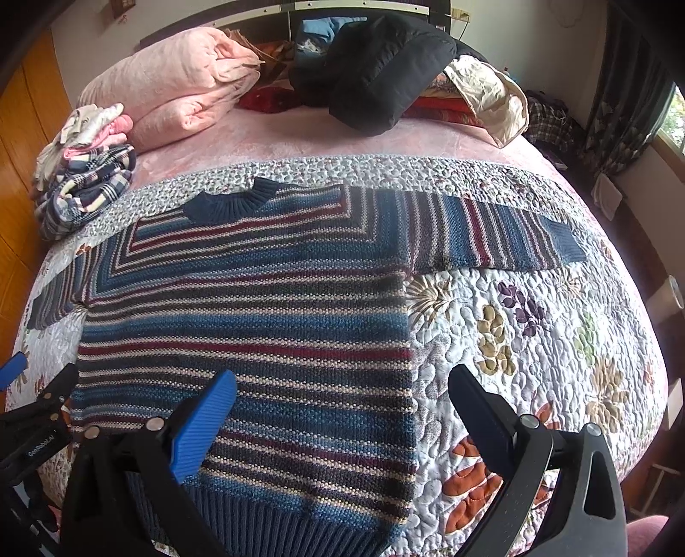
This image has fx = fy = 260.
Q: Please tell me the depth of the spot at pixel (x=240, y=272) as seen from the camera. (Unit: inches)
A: That's 12.8 in.
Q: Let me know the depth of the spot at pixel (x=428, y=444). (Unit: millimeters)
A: The depth is 218 mm.
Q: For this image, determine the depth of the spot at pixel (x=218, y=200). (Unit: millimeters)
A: It's about 403 mm away.
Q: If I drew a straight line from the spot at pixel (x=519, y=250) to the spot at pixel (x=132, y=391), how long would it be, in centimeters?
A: Somewhere around 58.1 cm.
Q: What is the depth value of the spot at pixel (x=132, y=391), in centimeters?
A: Roughly 23.4 cm.
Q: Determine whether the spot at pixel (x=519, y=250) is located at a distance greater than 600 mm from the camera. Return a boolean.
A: false
